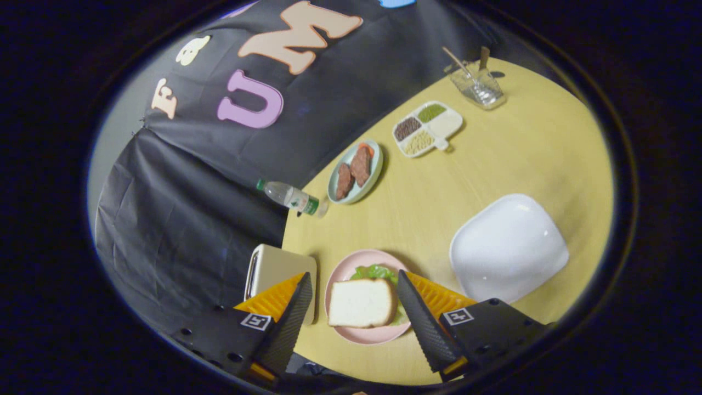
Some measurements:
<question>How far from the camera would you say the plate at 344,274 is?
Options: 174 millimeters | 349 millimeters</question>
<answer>349 millimeters</answer>
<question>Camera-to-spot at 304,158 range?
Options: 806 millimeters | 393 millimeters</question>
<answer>806 millimeters</answer>
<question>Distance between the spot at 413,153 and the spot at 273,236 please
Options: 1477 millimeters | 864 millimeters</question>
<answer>864 millimeters</answer>
